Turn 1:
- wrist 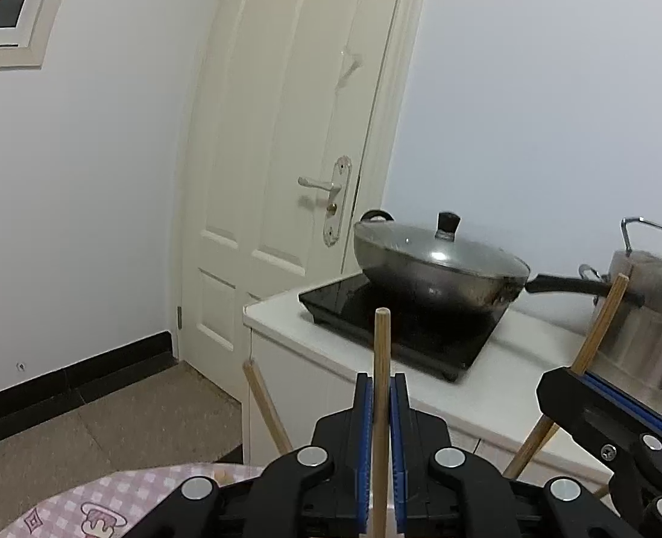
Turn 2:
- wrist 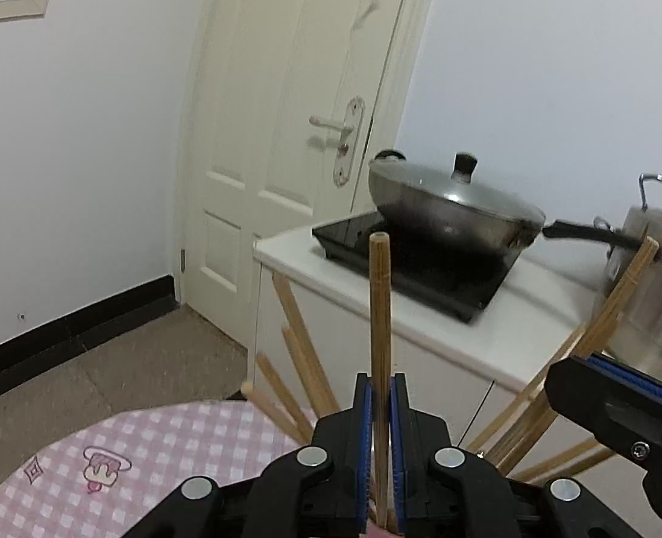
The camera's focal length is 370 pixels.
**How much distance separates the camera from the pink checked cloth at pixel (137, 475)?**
26.0 cm.

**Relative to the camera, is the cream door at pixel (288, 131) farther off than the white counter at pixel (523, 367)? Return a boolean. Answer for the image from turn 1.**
True

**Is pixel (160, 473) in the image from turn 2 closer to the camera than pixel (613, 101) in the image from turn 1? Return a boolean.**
True

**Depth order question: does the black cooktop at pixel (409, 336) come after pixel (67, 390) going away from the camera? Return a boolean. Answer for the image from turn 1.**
False

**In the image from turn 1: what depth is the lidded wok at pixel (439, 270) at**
49.4 cm.

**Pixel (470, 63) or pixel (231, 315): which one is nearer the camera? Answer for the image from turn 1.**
Pixel (470, 63).

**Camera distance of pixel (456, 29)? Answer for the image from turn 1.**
74.2 cm.

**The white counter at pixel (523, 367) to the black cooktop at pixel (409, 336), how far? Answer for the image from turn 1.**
20.9 cm.

